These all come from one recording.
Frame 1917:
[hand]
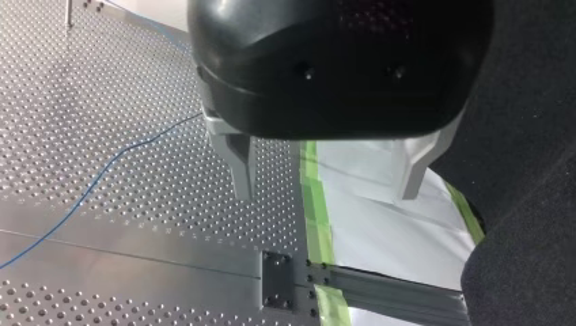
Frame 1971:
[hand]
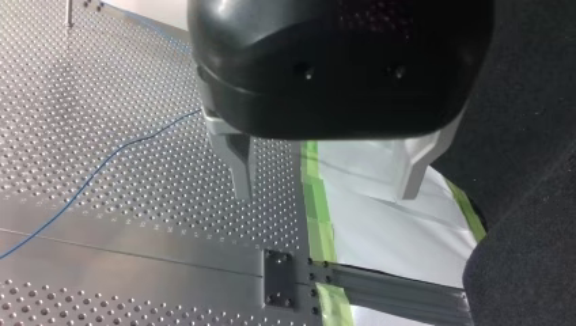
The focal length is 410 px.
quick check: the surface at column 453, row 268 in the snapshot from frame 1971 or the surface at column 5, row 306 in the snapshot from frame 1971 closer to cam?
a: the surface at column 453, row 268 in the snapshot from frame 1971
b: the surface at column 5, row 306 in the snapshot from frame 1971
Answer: b: the surface at column 5, row 306 in the snapshot from frame 1971
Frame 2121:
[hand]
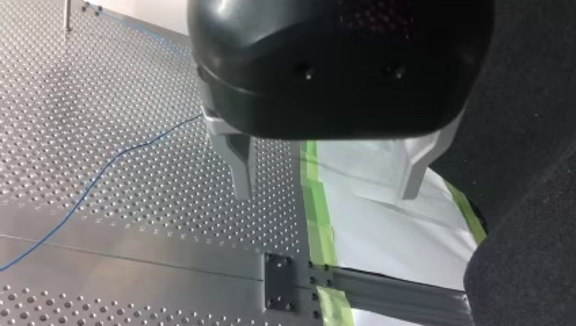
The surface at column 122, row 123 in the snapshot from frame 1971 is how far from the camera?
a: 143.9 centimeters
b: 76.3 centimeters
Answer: b: 76.3 centimeters
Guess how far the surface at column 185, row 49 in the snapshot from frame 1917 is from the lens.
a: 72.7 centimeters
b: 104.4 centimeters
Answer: b: 104.4 centimeters
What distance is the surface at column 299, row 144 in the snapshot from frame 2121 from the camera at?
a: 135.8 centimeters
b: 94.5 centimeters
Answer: b: 94.5 centimeters
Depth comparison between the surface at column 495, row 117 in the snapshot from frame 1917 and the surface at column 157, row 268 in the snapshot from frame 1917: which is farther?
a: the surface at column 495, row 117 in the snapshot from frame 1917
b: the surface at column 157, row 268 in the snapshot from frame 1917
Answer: a: the surface at column 495, row 117 in the snapshot from frame 1917
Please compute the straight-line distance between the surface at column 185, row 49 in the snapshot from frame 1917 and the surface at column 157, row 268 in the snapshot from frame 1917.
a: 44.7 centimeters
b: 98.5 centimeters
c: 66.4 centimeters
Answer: c: 66.4 centimeters
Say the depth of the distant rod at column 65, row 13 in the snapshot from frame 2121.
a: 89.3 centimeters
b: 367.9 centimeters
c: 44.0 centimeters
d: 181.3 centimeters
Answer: a: 89.3 centimeters
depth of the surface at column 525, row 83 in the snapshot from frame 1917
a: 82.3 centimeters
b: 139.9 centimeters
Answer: a: 82.3 centimeters
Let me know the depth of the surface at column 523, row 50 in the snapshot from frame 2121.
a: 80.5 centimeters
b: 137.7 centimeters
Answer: a: 80.5 centimeters
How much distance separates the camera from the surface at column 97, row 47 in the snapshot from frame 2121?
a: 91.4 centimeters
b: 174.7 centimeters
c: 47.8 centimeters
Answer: a: 91.4 centimeters
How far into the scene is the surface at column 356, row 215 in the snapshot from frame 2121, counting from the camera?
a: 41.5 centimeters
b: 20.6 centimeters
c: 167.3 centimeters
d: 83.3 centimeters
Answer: d: 83.3 centimeters
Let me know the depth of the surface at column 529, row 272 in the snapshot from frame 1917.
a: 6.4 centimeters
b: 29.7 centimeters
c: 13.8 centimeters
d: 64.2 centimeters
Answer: d: 64.2 centimeters
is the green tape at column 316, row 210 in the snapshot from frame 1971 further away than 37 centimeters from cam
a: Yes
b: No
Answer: a: Yes
